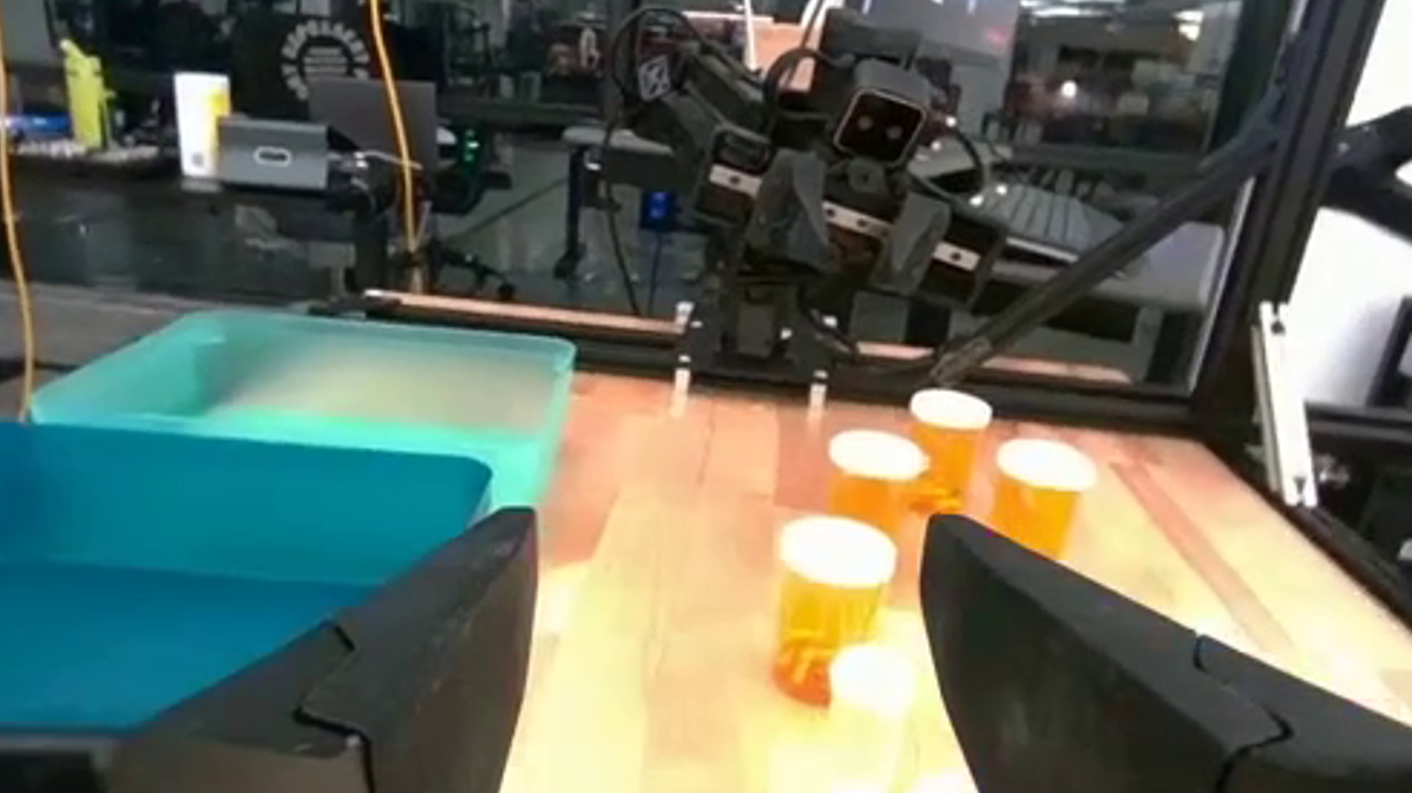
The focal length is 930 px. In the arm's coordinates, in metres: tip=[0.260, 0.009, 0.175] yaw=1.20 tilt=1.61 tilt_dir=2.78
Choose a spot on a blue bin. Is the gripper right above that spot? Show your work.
Blue bin: at (30, 576)
Where the gripper would land: below the image
Gap right in the image: about -0.281 m
Gap up in the image: about 0.278 m
Image right, in the arm's axes = (cos(yaw), sin(yaw)) = (cos(1.20), sin(1.20)) = (0.362, 0.932)
Image up, in the arm's axes = (-sin(yaw), cos(yaw)) = (-0.932, 0.362)
Move = gap right * image right + gap up * image up = -0.281 * (0.362, 0.932) + 0.278 * (-0.932, 0.362) = (-0.361, -0.161) m
Goal = tip + move = (0.260, 0.009) + (-0.361, -0.161) = (-0.101, -0.152) m
Length of the move = sqrt((-0.361)^2 + (-0.161)^2) = 0.395 m
Lined up (within 0.02 m)? 0.395 >= 0.02, so no
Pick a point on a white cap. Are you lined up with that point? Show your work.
White cap: at (835, 550)
Where the gripper would land: below the image
Gap right in the image: about 0.074 m
Gap up in the image: about 0.240 m
Image right, in the arm's axes = (cos(yaw), sin(yaw)) = (cos(1.20), sin(1.20)) = (0.362, 0.932)
Image up, in the arm's axes = (-sin(yaw), cos(yaw)) = (-0.932, 0.362)
Move = gap right * image right + gap up * image up = 0.074 * (0.362, 0.932) + 0.240 * (-0.932, 0.362) = (-0.197, 0.156) m
Goal = tip + move = (0.260, 0.009) + (-0.197, 0.156) = (0.063, 0.165) m
Length of the move = sqrt((-0.197)^2 + 0.156^2) = 0.251 m
Lined up (within 0.02 m)? 0.251 >= 0.02, so no
